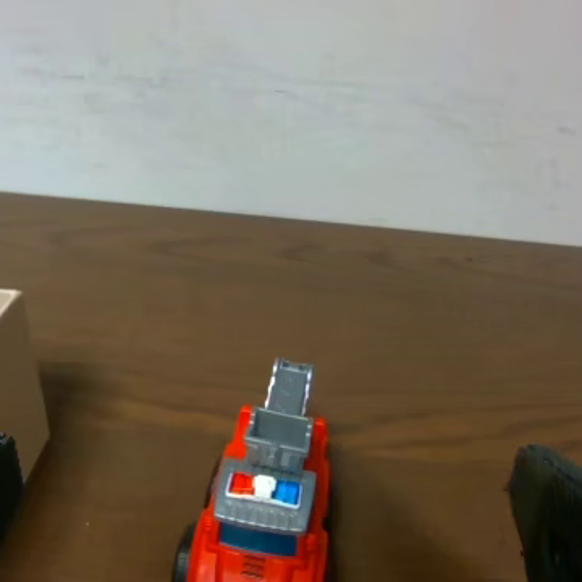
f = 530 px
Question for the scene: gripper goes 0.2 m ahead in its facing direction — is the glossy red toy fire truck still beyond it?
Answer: Nope
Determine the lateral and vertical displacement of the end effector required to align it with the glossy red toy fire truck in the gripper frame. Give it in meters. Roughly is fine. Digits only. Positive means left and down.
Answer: (0.00, 0.11)
